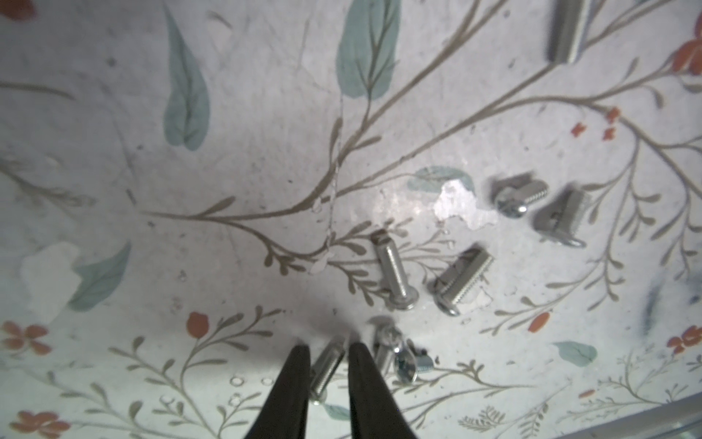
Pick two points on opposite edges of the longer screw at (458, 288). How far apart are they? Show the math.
Real size ≈ 2.6 cm
Edge pixels: (444, 311), (483, 249)
Size in the image = √((483 - 444)² + (311 - 249)²) = 73 px
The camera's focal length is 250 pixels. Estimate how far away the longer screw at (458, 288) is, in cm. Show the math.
Depth = focal length · real size / size in the image = 250 · 2.6 / 73 = 8.9 cm
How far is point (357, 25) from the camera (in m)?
0.06
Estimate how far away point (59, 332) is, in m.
0.09
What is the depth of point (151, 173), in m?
0.07
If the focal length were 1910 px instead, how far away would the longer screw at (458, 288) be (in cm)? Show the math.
Depth = focal length · real size / size in the image = 1910 · 2.6 / 73 = 68.0 cm
